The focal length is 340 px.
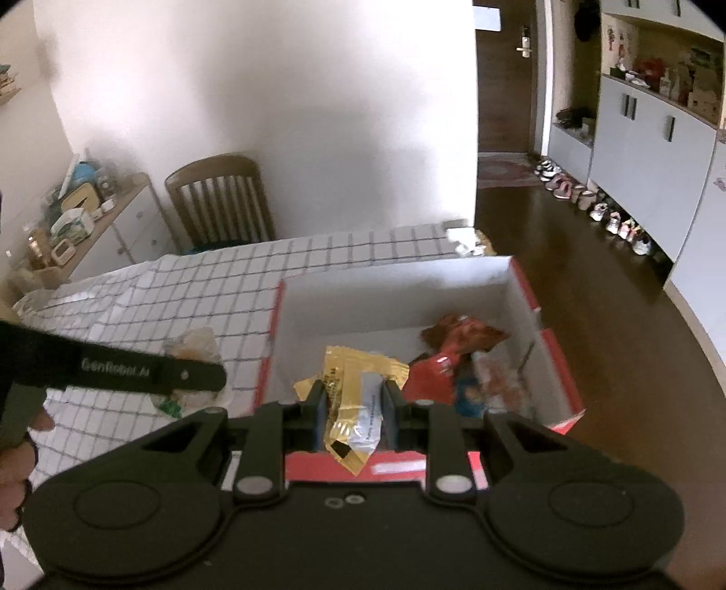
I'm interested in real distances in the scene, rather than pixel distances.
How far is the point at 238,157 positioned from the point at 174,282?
0.627 m

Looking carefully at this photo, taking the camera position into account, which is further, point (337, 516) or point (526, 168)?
point (526, 168)

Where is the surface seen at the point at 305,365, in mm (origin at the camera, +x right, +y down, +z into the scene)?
(-67, 72, 430)

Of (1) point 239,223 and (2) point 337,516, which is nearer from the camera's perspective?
(2) point 337,516

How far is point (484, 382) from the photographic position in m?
0.327

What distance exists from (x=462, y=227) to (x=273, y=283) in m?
1.040

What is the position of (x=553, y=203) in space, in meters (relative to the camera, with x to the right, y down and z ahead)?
(1.393, -0.752, 2.018)

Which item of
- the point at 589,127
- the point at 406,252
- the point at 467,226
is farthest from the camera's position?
the point at 589,127

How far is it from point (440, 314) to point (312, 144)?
0.929m

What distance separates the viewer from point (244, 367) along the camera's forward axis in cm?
44.5

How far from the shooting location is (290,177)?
1.185 meters

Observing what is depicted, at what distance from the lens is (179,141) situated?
40.58 inches

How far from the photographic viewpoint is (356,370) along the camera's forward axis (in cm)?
13.9

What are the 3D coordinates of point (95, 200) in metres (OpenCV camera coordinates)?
(-0.989, -0.413, 0.943)

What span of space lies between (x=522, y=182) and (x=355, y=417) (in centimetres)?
266.2

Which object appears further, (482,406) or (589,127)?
(589,127)

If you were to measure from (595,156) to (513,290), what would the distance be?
2.259m

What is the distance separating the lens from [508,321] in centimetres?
39.1

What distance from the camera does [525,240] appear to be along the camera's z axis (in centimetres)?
176.4

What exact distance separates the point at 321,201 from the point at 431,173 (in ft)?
1.430

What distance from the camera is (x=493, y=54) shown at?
1955 mm

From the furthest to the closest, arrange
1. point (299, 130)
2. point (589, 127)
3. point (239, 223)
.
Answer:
point (589, 127)
point (239, 223)
point (299, 130)

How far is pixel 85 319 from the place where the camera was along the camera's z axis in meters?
0.577
